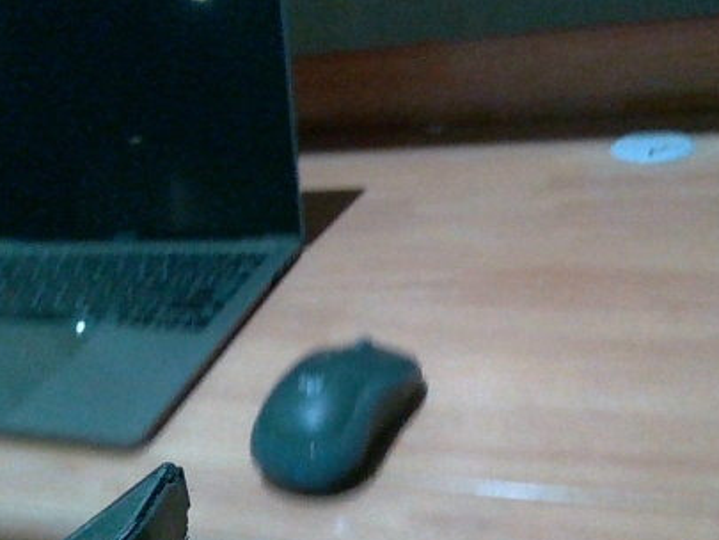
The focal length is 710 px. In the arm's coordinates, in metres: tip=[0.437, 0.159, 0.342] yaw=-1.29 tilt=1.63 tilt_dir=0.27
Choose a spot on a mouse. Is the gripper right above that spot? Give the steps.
Mouse: at (327, 427)
Spot straight below the gripper: below the image
Error right in the image ≈ -0.057 m
Error up in the image ≈ 0.165 m
Image right, in the arm's axes = (cos(yaw), sin(yaw)) = (cos(-1.29), sin(-1.29)) = (0.277, -0.961)
Image up, in the arm's axes = (-sin(yaw), cos(yaw)) = (0.961, 0.277)
Move = error right × image right + error up × image up = -0.057 × (0.277, -0.961) + 0.165 × (0.961, 0.277) = (0.143, 0.100) m
New position = tip + move = (0.437, 0.159) + (0.143, 0.100) = (0.580, 0.259) m
Distance to move = √(0.143² + 0.100²) = 0.174 m
Lined up (within 0.02 m)? 0.174 ≥ 0.02, so no
